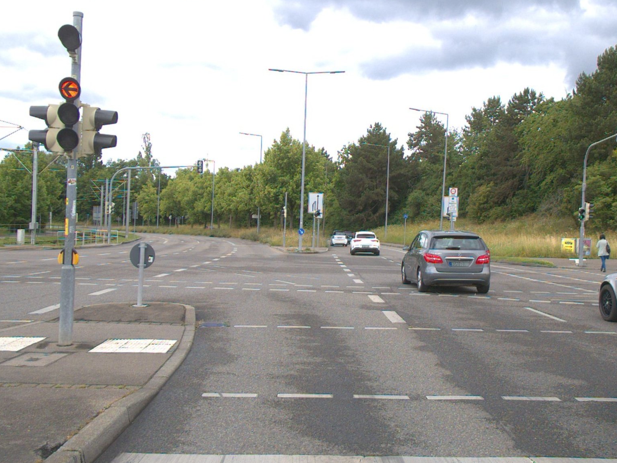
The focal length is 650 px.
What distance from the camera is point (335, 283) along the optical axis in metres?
18.9

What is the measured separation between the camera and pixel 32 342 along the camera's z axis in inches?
325

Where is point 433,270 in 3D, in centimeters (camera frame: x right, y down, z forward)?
(297, 88, 1542)

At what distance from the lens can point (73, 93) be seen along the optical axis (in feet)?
25.3

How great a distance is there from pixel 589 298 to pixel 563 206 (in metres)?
40.1

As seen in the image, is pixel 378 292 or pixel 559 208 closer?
pixel 378 292

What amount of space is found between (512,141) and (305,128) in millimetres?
34807

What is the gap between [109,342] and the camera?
8403 mm

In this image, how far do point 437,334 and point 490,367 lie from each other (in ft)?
7.45

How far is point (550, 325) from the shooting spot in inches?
415

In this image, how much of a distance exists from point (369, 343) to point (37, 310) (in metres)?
6.43

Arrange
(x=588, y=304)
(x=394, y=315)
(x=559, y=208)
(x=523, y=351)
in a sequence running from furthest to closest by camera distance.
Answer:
(x=559, y=208) > (x=588, y=304) > (x=394, y=315) > (x=523, y=351)

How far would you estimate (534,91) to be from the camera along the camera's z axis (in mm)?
69806

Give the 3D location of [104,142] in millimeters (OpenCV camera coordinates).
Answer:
(-2464, -1030, 7975)

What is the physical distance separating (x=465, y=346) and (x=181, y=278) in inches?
484

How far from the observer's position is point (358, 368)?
285 inches

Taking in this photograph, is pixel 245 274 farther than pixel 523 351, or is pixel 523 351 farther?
pixel 245 274

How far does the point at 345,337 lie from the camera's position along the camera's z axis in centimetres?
929

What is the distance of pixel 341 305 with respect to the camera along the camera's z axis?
42.6ft

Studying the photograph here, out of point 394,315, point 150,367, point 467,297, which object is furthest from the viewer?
point 467,297

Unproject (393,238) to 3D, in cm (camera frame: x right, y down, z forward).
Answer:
(986, 83, 7576)

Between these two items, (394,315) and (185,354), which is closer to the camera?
(185,354)

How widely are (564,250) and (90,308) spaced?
3258 centimetres
